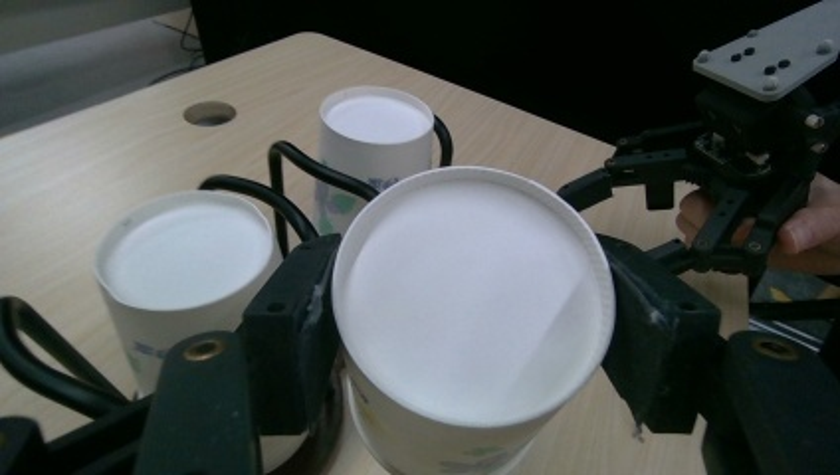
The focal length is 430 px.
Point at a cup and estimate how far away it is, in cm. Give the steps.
Position in the image: (474, 297)
Edges: (337, 319), (613, 319)
Span in the image = 613 - 337 = 276 px
Actual span ~ 4.8 cm
Depth = focal length * actual span / span in the image = 430 * 4.8 / 276 = 7.5 cm
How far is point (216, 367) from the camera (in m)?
0.062
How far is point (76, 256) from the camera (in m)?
0.290
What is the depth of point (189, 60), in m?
1.774
